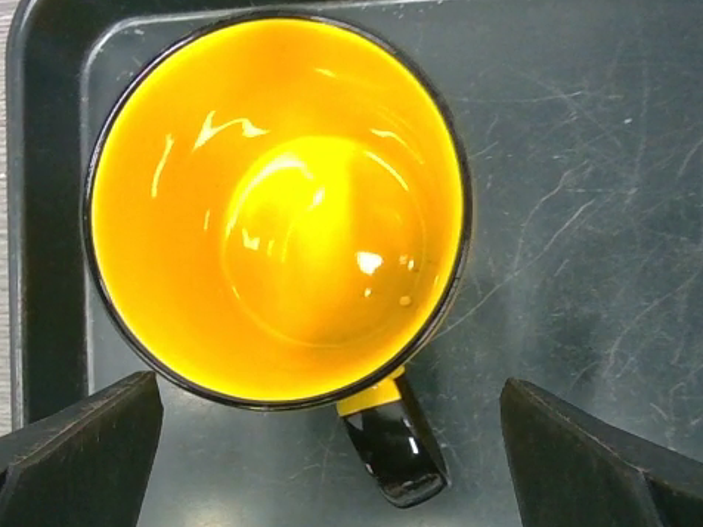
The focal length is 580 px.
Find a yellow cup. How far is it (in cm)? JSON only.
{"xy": [279, 197], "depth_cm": 16.5}
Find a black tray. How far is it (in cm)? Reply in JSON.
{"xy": [634, 112], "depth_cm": 19.4}
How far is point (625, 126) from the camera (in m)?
0.194
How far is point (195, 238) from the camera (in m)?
0.158
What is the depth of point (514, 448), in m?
0.141
